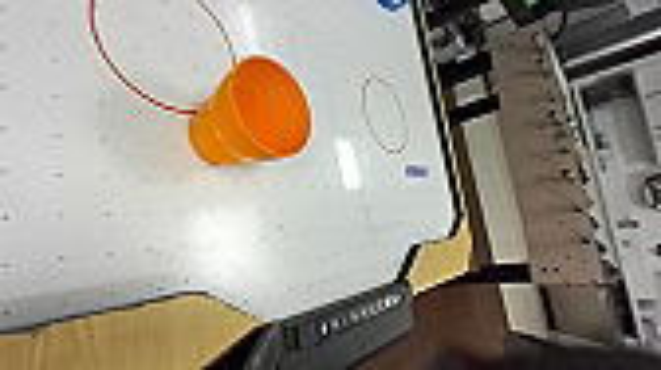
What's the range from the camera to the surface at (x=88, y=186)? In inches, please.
Roughly 9.4 in

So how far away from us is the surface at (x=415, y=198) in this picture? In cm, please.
Roughly 58.7 cm

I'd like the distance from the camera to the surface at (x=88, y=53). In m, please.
Roughly 0.258 m

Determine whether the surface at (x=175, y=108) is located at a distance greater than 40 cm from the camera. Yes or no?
No

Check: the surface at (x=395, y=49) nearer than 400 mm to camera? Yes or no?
No

